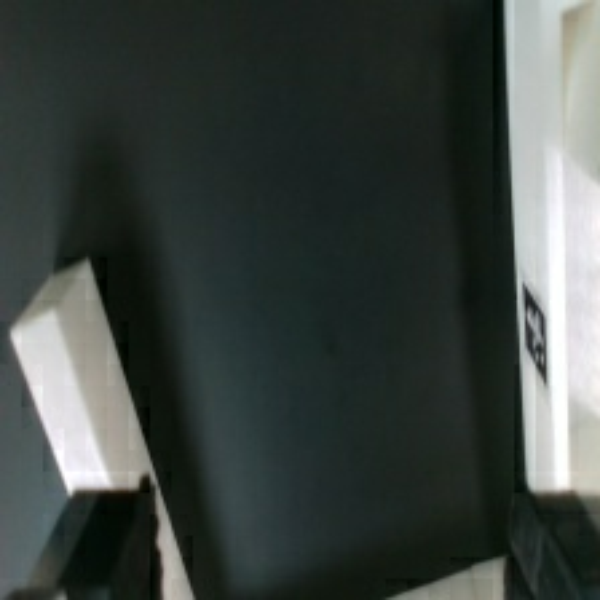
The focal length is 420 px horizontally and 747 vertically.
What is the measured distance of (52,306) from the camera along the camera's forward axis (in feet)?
0.56

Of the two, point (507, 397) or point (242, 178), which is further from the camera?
point (507, 397)

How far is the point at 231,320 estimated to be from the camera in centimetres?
20.0

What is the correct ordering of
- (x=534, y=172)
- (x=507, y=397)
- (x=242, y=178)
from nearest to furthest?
(x=534, y=172) → (x=242, y=178) → (x=507, y=397)

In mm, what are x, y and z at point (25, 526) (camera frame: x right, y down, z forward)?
(-153, 72, 233)

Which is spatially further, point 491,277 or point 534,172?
point 491,277

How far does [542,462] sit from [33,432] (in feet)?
0.81

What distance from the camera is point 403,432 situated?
21.2cm

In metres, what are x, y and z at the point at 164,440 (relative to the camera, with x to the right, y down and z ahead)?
(-0.072, 0.042, 0.217)

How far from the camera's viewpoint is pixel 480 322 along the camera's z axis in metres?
0.20

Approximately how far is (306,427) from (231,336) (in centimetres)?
4.6

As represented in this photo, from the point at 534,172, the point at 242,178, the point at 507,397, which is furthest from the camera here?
the point at 507,397

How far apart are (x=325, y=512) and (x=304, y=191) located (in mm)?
100

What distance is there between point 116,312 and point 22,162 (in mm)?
53

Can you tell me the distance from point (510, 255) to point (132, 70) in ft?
0.55

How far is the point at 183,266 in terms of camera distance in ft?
0.64

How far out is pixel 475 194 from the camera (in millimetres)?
182

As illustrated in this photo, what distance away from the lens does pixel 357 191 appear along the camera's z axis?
184mm

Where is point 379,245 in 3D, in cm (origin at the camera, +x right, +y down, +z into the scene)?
(3.3, -1.3, 18.9)

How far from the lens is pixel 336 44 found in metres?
0.17

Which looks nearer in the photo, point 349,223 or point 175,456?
point 349,223

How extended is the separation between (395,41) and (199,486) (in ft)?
0.51

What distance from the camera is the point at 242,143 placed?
0.18 m
